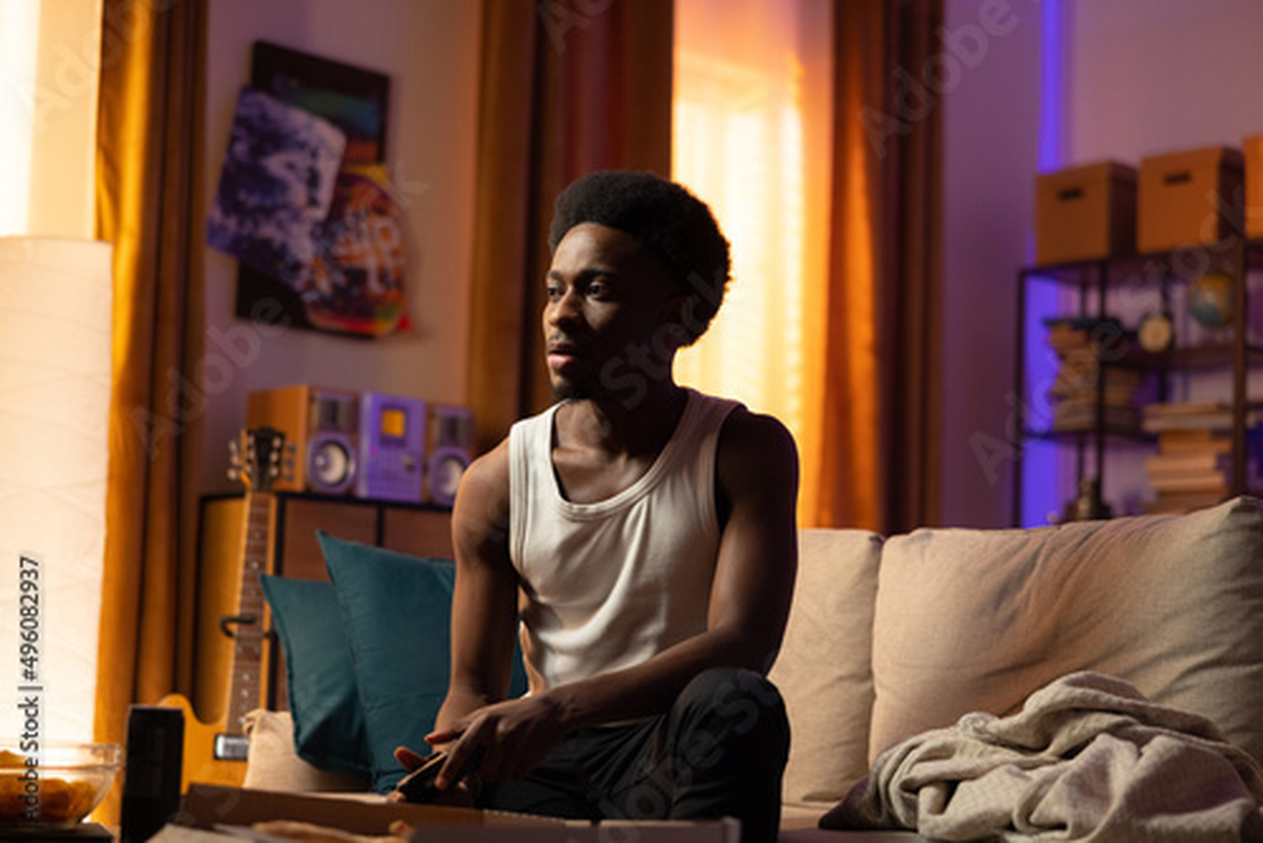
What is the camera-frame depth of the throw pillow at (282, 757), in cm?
269.1
